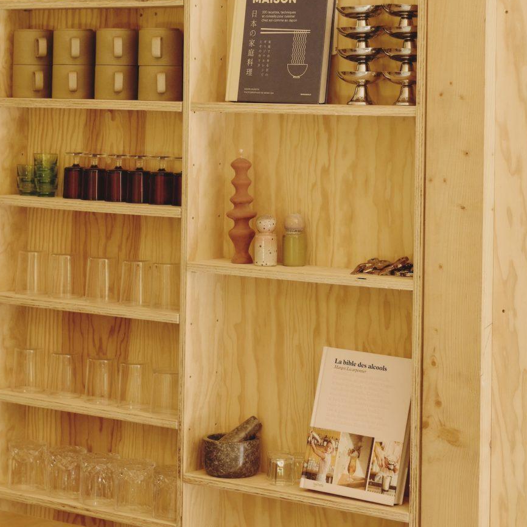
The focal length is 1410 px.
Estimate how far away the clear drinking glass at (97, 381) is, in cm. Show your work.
Opposite edges: (99, 358), (98, 399)
Actual size ≈ 10.9 cm
Apparent size = √((99 - 98)² + (399 - 358)²) = 41 px
Distance from the camera = focal length × actual size / apparent size = 1410 × 10.9 / 41 = 374.9 cm
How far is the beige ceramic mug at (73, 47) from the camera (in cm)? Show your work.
Opposite edges: (52, 47), (94, 47)
Actual size ≈ 11.1 cm
Apparent size = 94 - 52 = 42 px
Distance from the camera = focal length × actual size / apparent size = 1410 × 11.1 / 42 = 372.6 cm
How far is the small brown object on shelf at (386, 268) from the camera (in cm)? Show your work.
Opposite edges: (354, 268), (413, 268)
Actual size ≈ 13.8 cm
Apparent size = 413 - 354 = 59 px
Distance from the camera = focal length × actual size / apparent size = 1410 × 13.8 / 59 = 329.8 cm
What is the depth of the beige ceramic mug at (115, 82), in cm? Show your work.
Opposite edges: (94, 82), (137, 82)
Actual size ≈ 11.2 cm
Apparent size = 137 - 94 = 43 px
Distance from the camera = focal length × actual size / apparent size = 1410 × 11.2 / 43 = 367.3 cm
